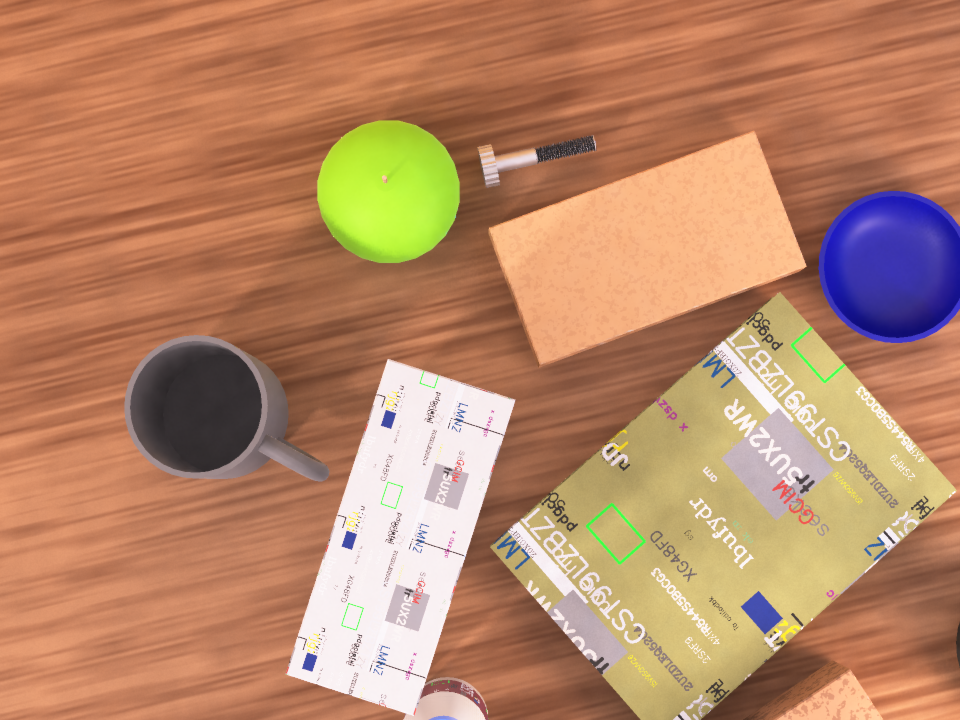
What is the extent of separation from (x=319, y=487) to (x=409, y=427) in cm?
20.9

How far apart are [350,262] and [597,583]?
9.08 inches

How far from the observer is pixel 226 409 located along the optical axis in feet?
3.407

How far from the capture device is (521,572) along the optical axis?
3.315 feet

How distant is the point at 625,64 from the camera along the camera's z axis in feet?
3.464

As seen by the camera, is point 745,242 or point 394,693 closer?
point 394,693

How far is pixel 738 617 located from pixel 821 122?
0.945 feet

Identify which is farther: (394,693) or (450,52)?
(450,52)

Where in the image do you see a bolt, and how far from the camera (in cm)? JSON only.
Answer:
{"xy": [528, 157], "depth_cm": 103.5}

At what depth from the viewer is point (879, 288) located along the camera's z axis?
1043 mm

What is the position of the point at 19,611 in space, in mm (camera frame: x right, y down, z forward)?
(-261, 143, 1035)

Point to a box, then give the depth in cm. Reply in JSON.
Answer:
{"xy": [400, 537], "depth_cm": 84.0}

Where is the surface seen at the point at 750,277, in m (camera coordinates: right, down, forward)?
(0.151, -0.046, 1.020)

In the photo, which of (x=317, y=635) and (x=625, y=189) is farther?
(x=625, y=189)

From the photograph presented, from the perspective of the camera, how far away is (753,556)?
3.317 feet

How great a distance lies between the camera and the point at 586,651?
1.007 metres

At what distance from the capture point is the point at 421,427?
84.3 centimetres

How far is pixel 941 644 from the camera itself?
1.033 m

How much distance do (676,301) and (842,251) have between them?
104 mm
